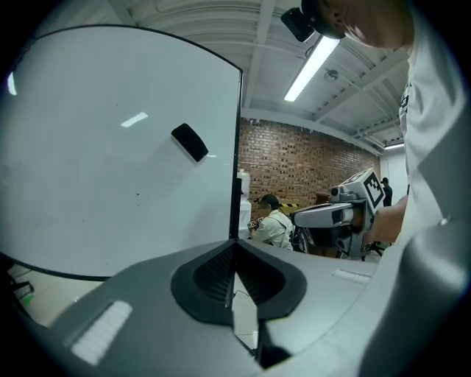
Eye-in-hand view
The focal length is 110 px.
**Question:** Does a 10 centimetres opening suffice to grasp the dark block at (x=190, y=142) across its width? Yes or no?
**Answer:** yes

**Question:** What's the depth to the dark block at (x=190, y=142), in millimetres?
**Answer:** 289 millimetres

